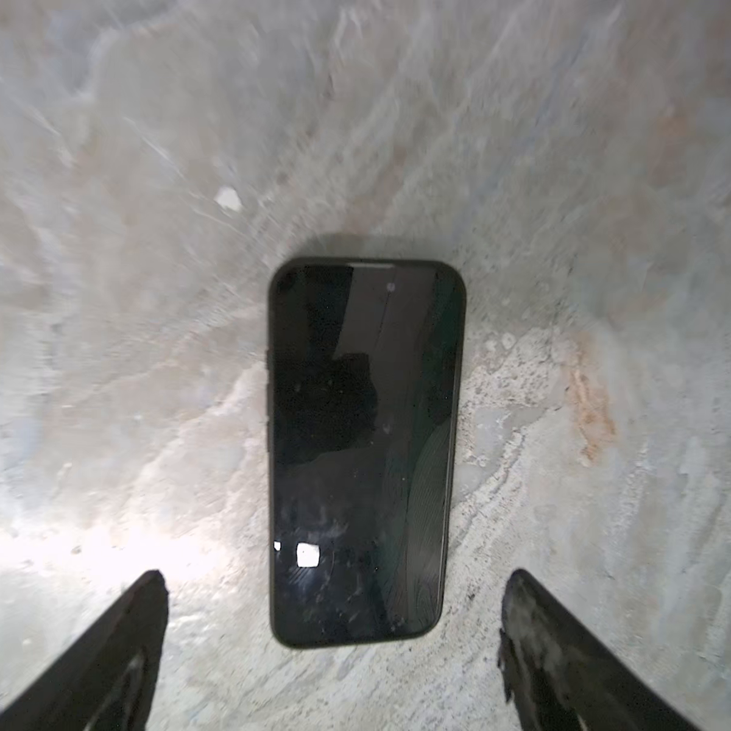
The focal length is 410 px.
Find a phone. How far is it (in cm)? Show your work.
Position in the image: (366, 321)
Opposite edges: (362, 642), (367, 260)
Apparent size = sqrt((367 - 362)**2 + (642 - 260)**2) = 382 px
Actual size ~ 14.8 cm
Distance from the camera = focal length * actual size / apparent size = 410 * 14.8 / 382 = 15.9 cm
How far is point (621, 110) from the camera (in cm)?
16.3
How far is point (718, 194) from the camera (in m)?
0.17
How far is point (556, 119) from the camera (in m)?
0.16
